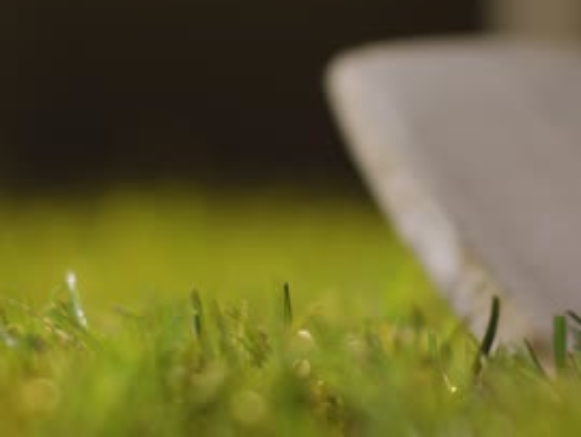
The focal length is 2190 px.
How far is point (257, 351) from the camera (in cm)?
43.2
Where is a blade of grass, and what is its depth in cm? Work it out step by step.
Position in the image: (489, 334)
Endpoints: (476, 373), (498, 298)
Apparent span = sqrt((498 - 476)^2 + (373 - 298)^2) = 78 px
Real span: about 1.6 cm
Depth = focal length * real span / apparent span = 2190 * 1.6 / 78 = 44.9 cm
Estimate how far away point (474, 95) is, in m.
0.670
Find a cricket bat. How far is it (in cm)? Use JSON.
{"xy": [526, 168], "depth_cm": 63.9}
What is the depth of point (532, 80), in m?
0.710
